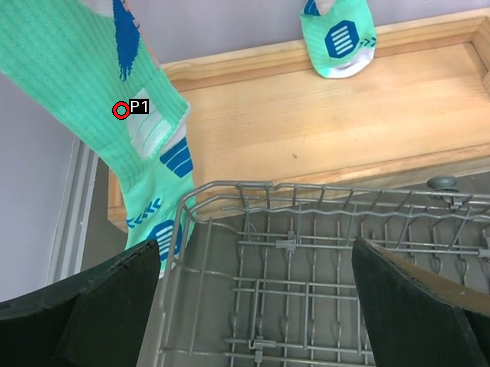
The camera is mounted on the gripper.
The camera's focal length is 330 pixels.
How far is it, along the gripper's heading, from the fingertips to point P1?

Still 4.3 inches.

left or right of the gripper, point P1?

Left, that's it.

